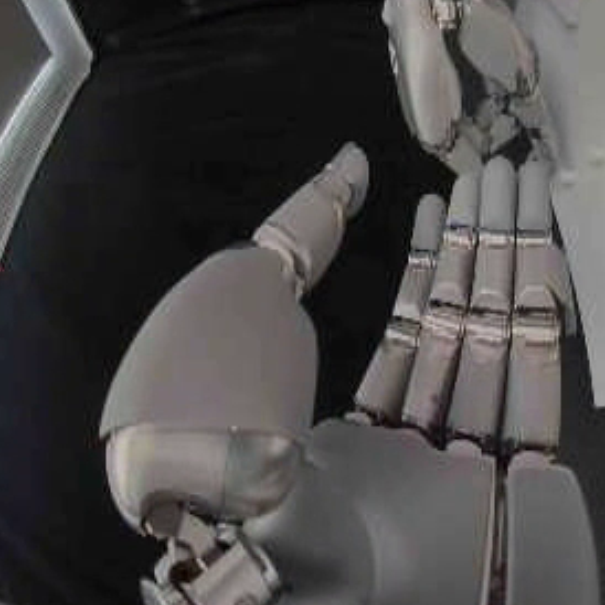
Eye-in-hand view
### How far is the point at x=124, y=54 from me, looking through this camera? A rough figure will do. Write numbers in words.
forty-eight inches

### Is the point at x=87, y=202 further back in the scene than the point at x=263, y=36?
no

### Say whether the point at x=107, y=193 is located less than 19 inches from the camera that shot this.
no

